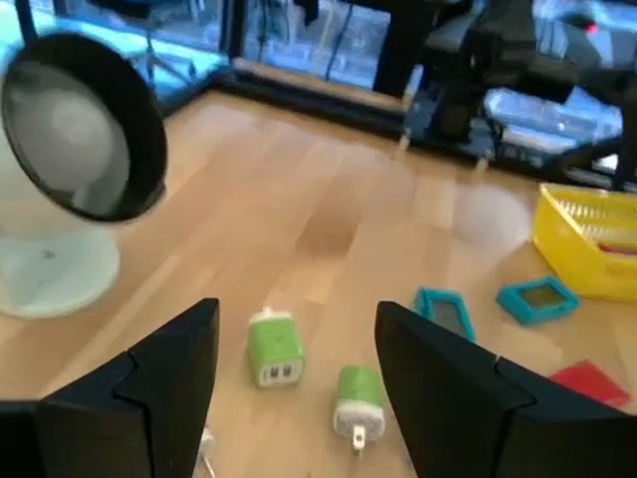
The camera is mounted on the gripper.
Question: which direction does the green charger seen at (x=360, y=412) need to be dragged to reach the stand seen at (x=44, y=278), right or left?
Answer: Left

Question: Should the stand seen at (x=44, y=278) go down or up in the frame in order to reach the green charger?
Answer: Down

